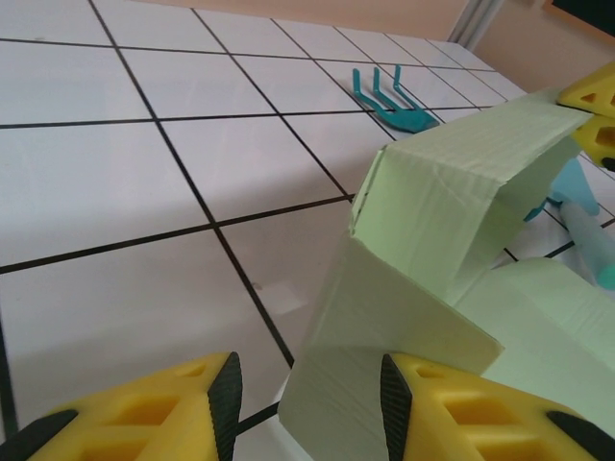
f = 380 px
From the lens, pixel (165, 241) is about 19.3 cm away.
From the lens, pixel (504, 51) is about 67.8 cm away.
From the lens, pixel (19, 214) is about 17.6 cm away.
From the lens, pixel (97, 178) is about 20.6 cm away.
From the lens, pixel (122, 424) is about 6.5 cm away.
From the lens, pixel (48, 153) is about 20.7 cm away.
